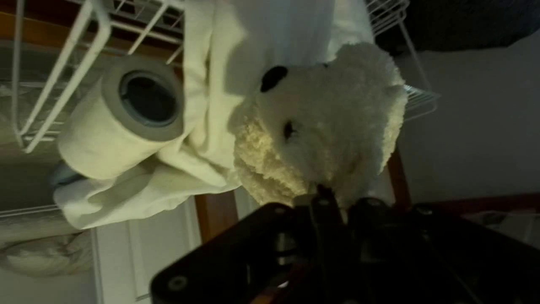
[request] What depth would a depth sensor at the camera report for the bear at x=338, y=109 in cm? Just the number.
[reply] 14.6
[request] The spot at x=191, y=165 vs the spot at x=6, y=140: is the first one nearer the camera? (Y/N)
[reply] Y
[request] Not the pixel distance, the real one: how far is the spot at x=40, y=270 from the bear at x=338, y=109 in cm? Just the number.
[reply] 157.6
